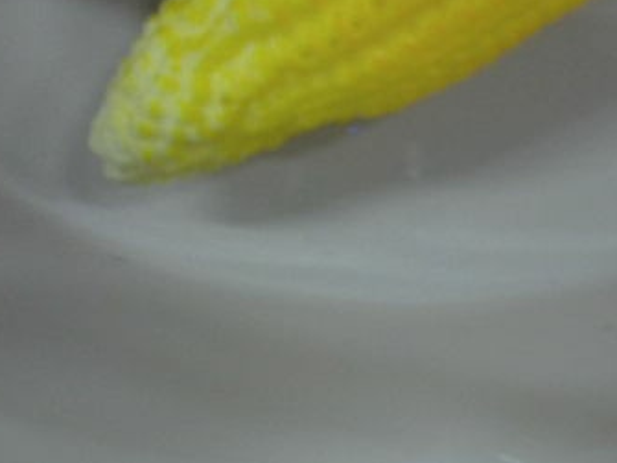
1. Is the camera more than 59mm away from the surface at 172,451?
Yes.
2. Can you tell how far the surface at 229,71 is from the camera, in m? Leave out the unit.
0.120
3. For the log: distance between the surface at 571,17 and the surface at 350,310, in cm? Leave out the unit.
6.5
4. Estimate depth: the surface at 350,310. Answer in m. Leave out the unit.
0.153
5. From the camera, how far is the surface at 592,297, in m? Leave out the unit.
0.151
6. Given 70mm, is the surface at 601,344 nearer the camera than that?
No.
